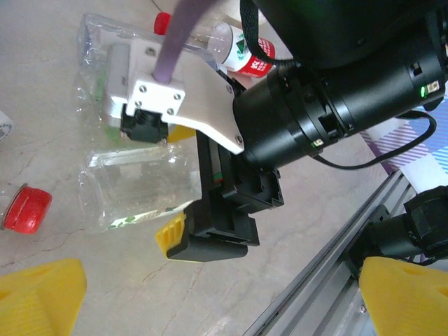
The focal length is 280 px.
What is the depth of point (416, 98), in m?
0.131
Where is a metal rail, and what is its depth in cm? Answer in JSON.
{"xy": [329, 280], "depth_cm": 36.1}
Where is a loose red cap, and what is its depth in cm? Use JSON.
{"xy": [26, 208], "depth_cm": 17.5}
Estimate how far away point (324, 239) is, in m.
0.394
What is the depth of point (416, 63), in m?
0.122
